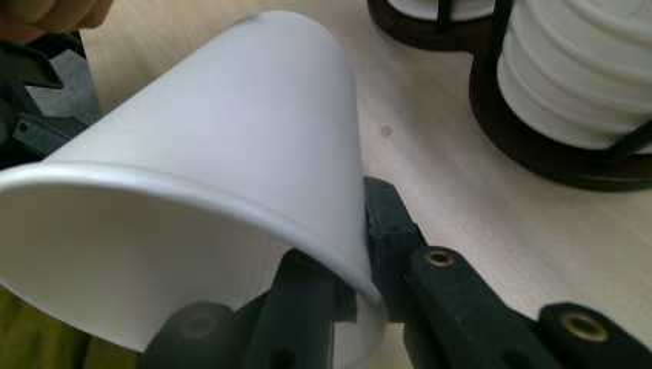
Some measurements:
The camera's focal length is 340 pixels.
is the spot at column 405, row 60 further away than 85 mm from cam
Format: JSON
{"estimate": true}
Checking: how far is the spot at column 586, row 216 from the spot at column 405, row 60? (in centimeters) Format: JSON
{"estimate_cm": 12.1}
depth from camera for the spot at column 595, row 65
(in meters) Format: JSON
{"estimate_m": 0.104}
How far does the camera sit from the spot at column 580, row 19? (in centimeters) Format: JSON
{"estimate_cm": 10.1}
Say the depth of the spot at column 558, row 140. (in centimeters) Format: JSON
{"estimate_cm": 13.7}
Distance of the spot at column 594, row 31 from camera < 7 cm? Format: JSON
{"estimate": false}
